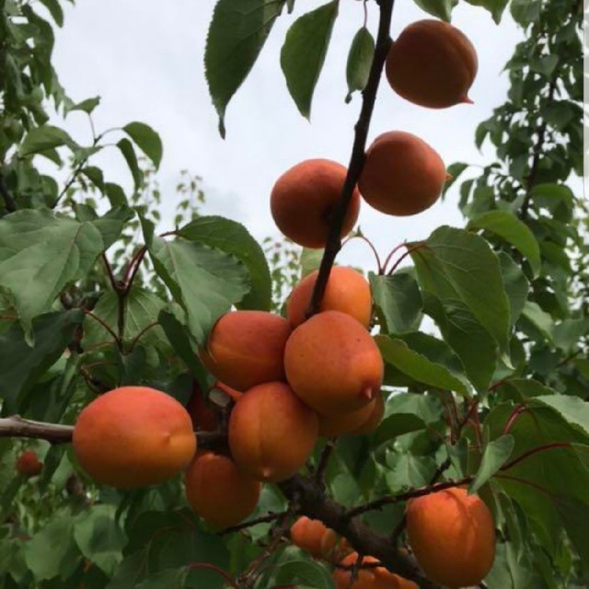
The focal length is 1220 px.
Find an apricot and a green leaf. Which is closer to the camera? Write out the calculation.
Apricot: at (133, 437), depth ≈ 53.1 cm
Green leaf: at (198, 279), depth ≈ 58.5 cm
Depths: 53.1 < 58.5
Closer to the camera: apricot
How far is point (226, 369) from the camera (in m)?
0.577
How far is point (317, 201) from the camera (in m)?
0.604
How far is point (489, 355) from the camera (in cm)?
63.3
